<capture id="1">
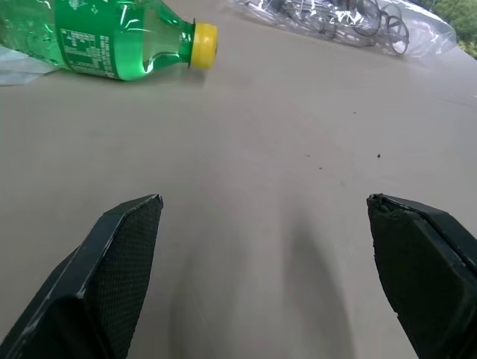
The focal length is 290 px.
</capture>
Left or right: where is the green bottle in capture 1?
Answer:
left
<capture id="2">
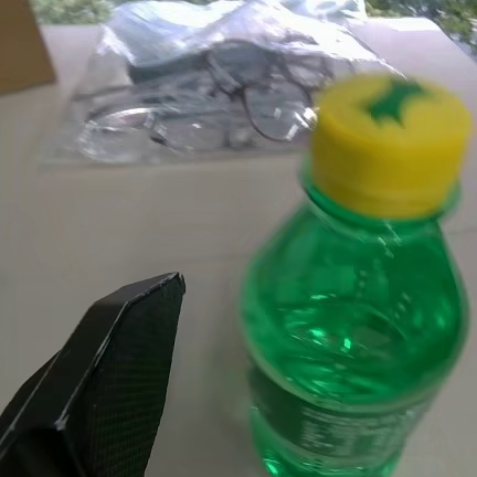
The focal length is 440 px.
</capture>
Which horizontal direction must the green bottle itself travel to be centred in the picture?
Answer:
left
